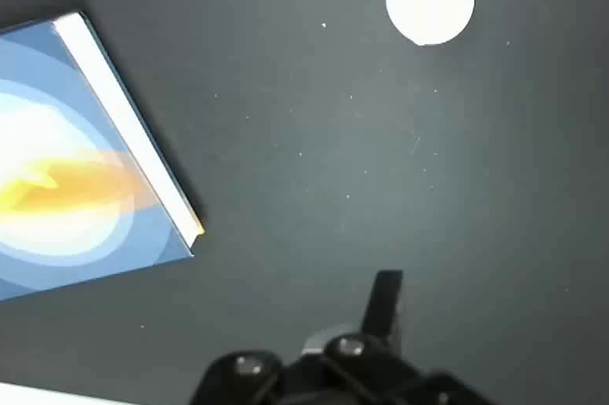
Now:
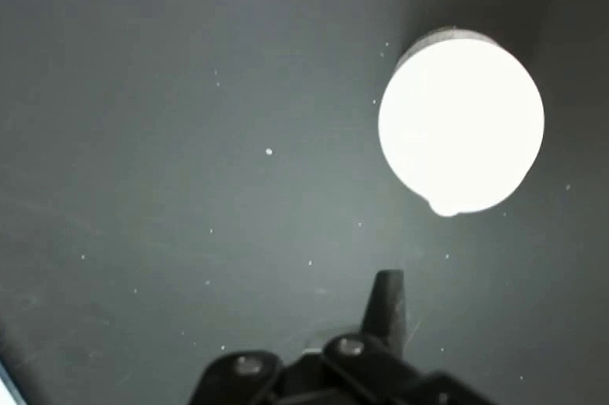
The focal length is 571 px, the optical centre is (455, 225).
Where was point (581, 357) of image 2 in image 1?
[524, 158]
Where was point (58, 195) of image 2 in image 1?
[201, 56]
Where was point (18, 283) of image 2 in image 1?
[178, 113]
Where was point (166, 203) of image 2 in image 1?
[264, 59]
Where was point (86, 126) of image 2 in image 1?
[217, 11]
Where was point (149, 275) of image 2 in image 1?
[255, 107]
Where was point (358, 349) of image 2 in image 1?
on the gripper
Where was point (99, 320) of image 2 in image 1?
[226, 137]
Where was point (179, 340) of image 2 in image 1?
[274, 150]
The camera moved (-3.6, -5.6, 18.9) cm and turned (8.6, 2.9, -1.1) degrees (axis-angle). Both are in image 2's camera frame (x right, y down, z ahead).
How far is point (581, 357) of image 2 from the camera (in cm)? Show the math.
In image 1: (524, 158)
Lens distortion: small
Without the rotation = (524, 158) rotated by (-8.6, -2.9, 1.1) degrees = (495, 245)
Shift in y = 245 - 357 = -112 px
Pixels from centre = 245 - 225 = 20 px
Depth = (focal length * move down - pixels from centre * move ahead) / shift = (571 * (-5.6) - 20 * 18.9) / (-112) = (-3197.6 - 378) / (-112) = -3575.6 / (-112) = 31.9 cm
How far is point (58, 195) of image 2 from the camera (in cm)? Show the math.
In image 1: (201, 56)
Lens distortion: small
Without the rotation = (201, 56) rotated by (-8.6, -2.9, 1.1) degrees = (177, 138)
Shift in x = 177 - 58 = 119 px
Pixels from centre = 177 - 455 = -278 px
Depth = (focal length * move right - pixels from centre * move ahead) / shift = (571 * (-3.6) - (-278) * 18.9) / 119 = (-2055.6 - (-5254.2)) / 119 = 3198.6 / 119 = 26.9 cm
